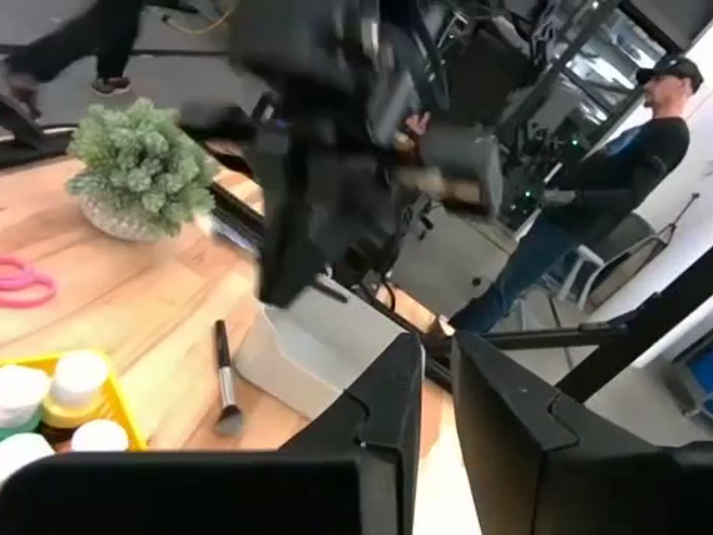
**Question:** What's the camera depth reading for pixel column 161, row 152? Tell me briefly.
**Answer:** The camera is 489 mm from pixel column 161, row 152.

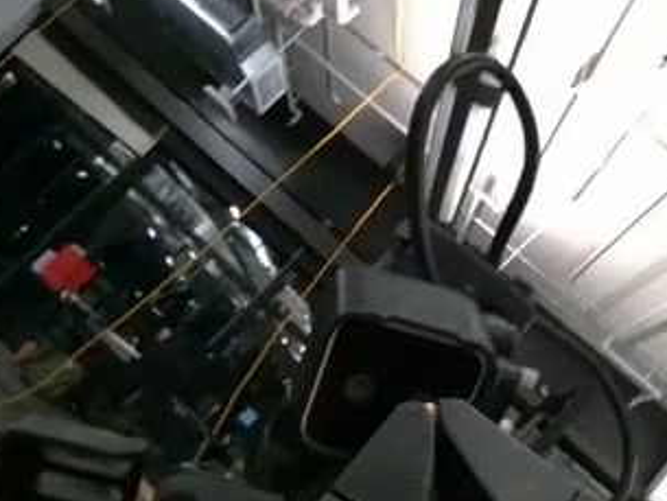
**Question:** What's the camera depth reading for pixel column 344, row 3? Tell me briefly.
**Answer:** The camera is 3824 mm from pixel column 344, row 3.

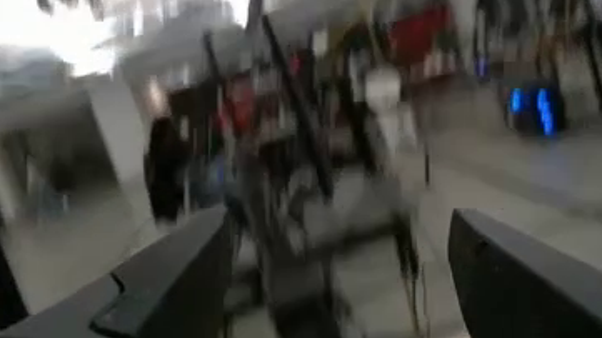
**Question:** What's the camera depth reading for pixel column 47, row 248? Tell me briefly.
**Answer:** The camera is 4742 mm from pixel column 47, row 248.

